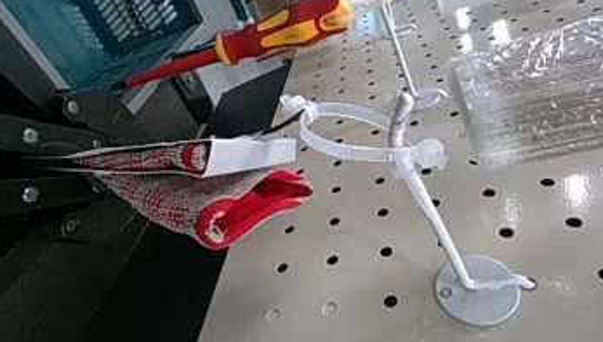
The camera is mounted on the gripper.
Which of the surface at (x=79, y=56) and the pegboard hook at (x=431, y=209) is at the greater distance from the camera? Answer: the surface at (x=79, y=56)
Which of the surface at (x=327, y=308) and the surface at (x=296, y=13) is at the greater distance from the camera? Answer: the surface at (x=296, y=13)
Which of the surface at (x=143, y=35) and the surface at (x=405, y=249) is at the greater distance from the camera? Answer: the surface at (x=143, y=35)
